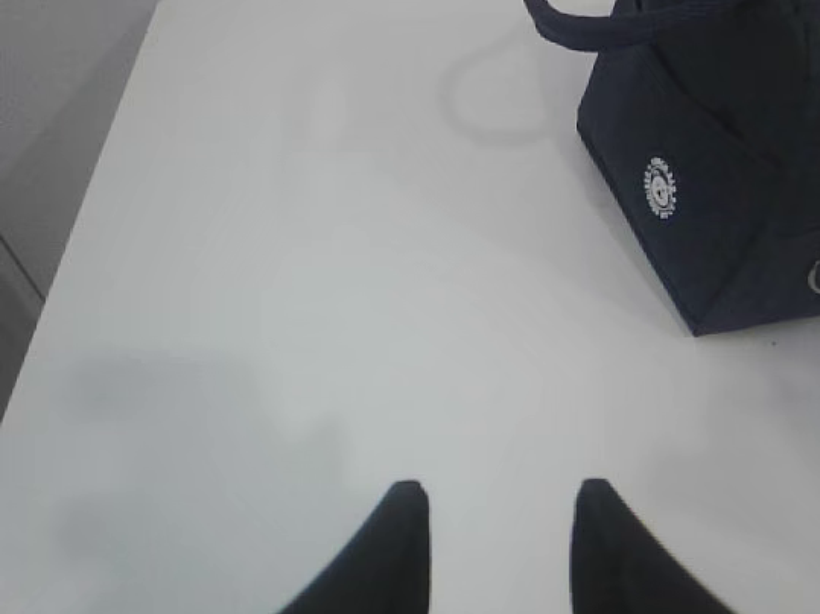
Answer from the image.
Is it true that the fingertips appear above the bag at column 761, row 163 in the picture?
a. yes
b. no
b.
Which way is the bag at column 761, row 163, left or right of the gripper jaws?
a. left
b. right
b.
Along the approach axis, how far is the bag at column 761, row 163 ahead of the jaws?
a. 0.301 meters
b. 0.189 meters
b.
